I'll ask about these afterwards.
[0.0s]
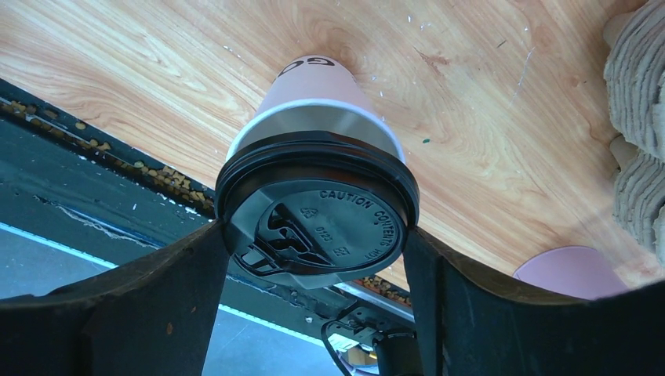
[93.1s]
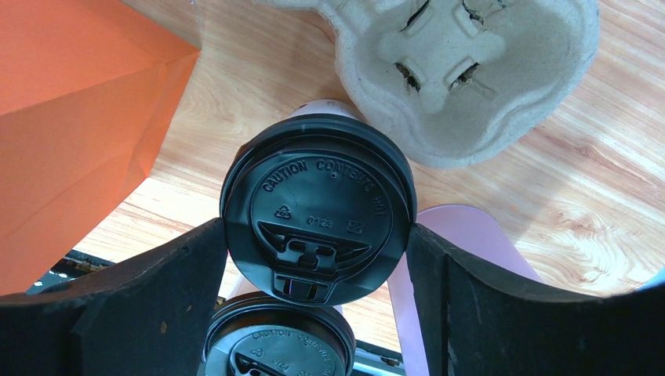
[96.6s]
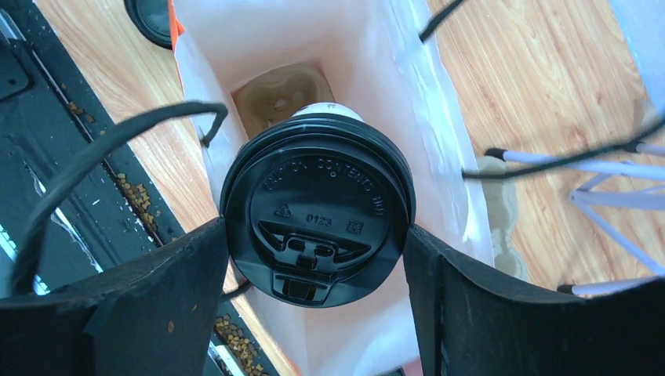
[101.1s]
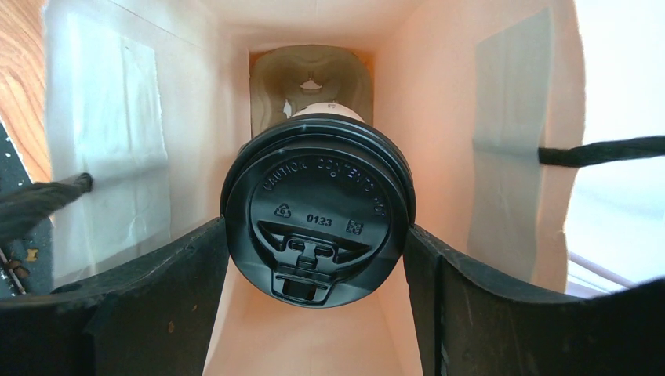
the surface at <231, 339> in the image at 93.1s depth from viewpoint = 173 mm
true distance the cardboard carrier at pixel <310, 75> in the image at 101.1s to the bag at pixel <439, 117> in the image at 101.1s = 141 mm
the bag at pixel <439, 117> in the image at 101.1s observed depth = 180 mm
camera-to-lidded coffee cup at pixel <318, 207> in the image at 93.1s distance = 134 mm
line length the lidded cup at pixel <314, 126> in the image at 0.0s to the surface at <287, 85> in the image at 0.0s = 55 mm
